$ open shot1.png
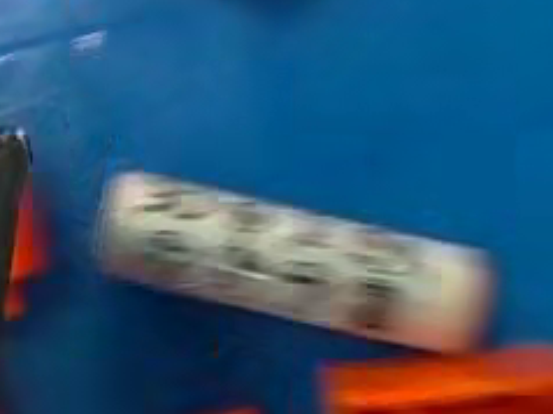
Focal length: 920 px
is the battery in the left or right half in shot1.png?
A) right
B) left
B
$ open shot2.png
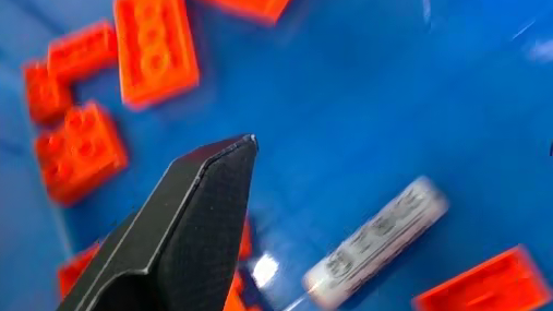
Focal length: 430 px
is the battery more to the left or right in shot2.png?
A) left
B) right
B
